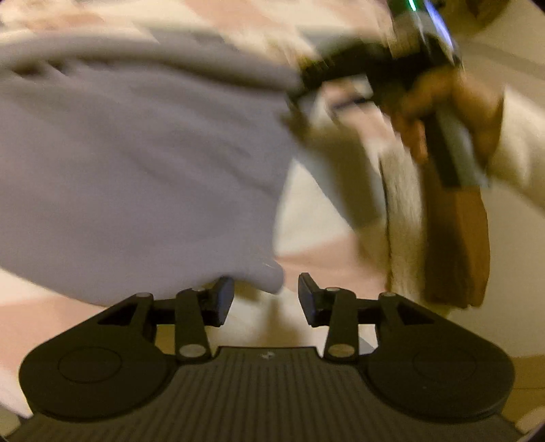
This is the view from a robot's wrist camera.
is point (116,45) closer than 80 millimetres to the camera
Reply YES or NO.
NO

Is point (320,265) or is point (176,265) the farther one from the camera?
point (320,265)

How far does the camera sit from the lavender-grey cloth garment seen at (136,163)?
196 millimetres

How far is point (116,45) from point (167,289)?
275 millimetres

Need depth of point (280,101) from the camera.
314 millimetres

